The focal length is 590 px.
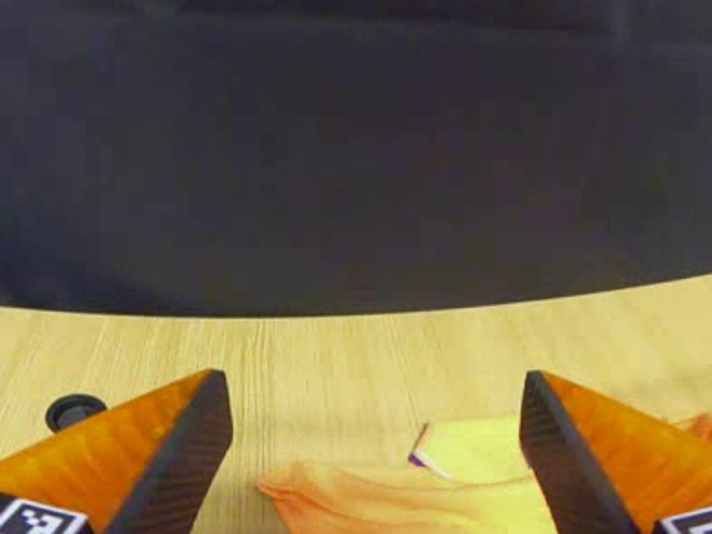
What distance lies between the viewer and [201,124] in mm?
431

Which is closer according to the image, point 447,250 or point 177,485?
point 177,485

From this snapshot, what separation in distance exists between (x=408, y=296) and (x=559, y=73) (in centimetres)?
28.1

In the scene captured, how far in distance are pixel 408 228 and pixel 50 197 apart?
1.077 feet

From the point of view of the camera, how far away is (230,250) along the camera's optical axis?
523mm

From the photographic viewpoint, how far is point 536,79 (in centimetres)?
40.2

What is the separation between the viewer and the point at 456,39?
382mm

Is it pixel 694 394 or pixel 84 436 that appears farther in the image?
pixel 694 394

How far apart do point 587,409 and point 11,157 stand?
0.50 m

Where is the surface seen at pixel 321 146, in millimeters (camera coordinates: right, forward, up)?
(-28, 448, 106)

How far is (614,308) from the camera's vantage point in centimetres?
58.1

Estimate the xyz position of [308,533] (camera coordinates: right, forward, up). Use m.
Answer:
(-0.034, 0.375, -0.217)

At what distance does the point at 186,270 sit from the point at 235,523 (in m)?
0.27

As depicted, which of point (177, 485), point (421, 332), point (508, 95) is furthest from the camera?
point (421, 332)

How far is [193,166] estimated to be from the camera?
18.05 inches

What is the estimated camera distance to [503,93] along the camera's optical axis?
1.353ft

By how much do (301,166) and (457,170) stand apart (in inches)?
5.05

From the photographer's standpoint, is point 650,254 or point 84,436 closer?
point 84,436

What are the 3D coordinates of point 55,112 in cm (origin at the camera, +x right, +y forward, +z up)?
(-25.1, 42.0, 13.2)

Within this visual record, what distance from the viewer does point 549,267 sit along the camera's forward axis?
0.56 m

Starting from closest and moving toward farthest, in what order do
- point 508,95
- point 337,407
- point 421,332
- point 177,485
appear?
point 177,485, point 508,95, point 337,407, point 421,332

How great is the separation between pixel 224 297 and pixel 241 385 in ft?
0.35

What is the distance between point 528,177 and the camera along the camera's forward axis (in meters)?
0.47
